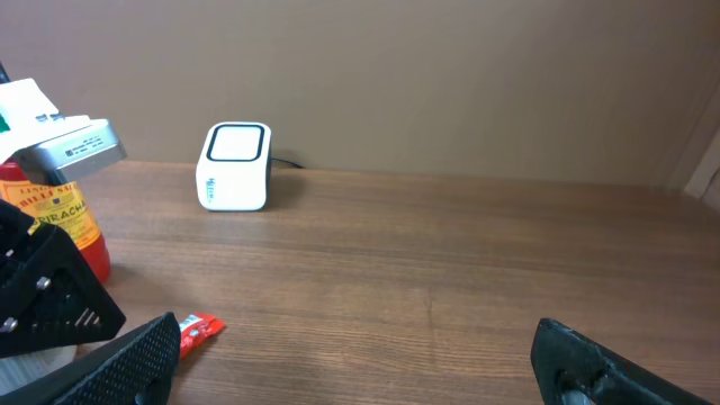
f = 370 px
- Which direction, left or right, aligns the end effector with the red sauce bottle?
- Left
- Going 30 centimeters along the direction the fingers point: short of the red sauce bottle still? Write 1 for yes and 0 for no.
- 0
